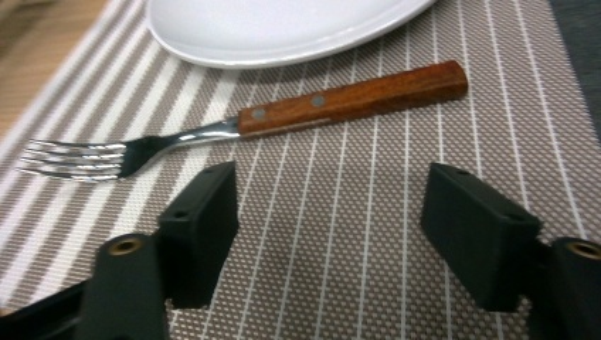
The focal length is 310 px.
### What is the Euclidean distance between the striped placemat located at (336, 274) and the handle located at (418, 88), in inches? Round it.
3

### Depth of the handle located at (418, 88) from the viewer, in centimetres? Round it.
13

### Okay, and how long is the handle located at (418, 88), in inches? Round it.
4

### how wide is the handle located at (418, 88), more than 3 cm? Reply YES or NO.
NO.

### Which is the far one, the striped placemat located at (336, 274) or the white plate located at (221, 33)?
white plate

